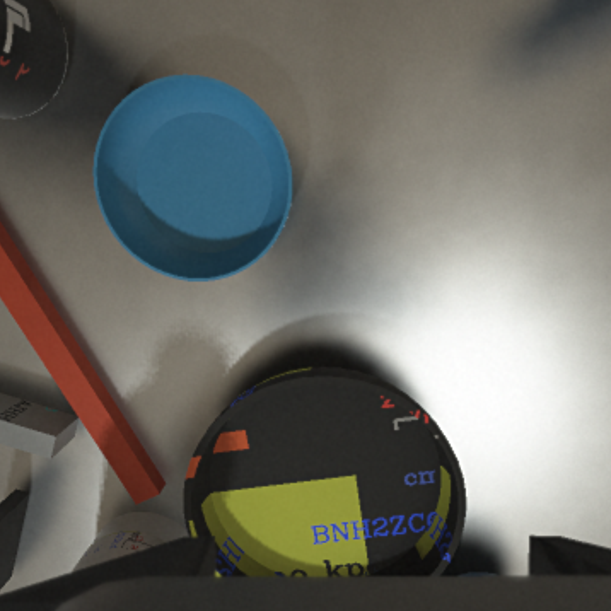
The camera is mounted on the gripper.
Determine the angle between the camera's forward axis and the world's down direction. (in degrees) 12°
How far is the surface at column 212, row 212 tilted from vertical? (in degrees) 90°
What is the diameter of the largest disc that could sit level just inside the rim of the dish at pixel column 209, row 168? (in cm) 7 cm
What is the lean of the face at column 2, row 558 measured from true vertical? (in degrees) 0°
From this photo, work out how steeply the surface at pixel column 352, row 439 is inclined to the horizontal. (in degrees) 0°
